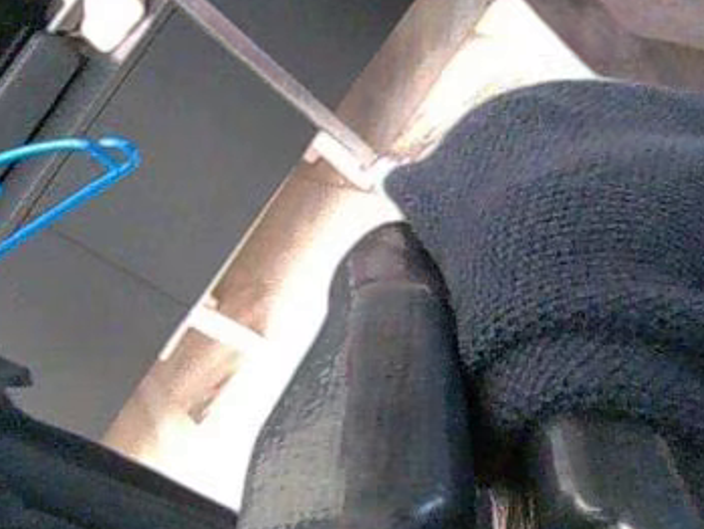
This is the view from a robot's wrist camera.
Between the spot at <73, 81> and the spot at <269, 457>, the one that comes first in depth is the spot at <269, 457>.
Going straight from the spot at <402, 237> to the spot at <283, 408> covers 3 cm.
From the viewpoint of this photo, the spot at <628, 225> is 7 cm away.
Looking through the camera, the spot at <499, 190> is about 8 cm away.
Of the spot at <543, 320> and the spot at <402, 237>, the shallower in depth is the spot at <543, 320>.
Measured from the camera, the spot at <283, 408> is 7 cm away.
